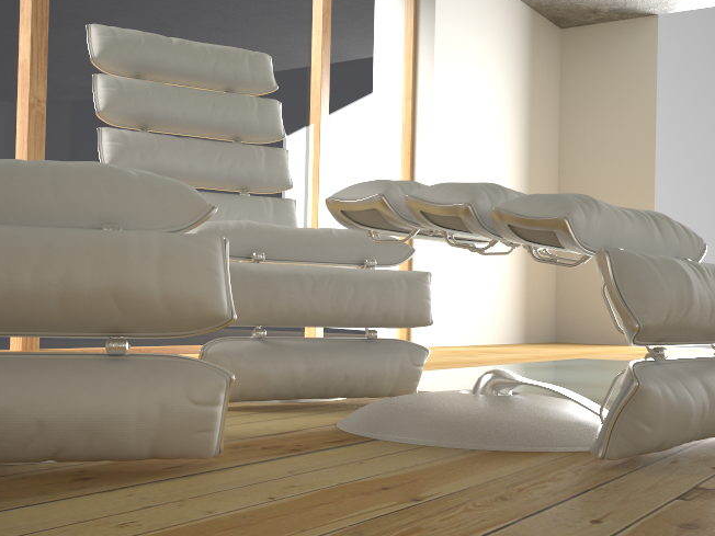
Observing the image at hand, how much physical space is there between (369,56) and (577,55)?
8.82 feet

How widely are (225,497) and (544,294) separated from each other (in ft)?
21.6

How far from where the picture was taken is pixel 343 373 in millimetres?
2062

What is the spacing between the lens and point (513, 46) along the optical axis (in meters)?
6.95

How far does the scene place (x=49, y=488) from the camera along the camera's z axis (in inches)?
42.0

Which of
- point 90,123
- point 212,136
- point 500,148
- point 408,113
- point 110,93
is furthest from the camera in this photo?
point 500,148

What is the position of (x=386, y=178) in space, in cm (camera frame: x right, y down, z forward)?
(17, -53, 574)

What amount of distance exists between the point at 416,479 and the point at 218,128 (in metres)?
1.71

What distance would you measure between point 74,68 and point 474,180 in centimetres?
327

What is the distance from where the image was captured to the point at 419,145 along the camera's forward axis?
5950 mm

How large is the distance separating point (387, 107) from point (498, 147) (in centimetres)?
126

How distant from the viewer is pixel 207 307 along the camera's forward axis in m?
1.19

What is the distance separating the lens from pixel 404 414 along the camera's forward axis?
1608mm

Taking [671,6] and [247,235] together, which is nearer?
[247,235]

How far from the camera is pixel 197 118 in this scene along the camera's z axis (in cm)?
266

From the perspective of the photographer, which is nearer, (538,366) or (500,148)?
(538,366)

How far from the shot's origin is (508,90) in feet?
22.5

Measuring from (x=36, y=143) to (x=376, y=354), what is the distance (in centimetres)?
197

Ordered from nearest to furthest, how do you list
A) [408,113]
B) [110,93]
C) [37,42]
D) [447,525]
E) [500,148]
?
1. [447,525]
2. [110,93]
3. [37,42]
4. [408,113]
5. [500,148]

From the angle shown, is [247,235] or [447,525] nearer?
[447,525]

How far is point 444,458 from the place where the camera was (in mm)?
1382

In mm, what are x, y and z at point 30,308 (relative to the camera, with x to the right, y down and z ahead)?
(-380, 47, 1111)

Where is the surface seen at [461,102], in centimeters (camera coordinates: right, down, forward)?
(65, -105, 623)
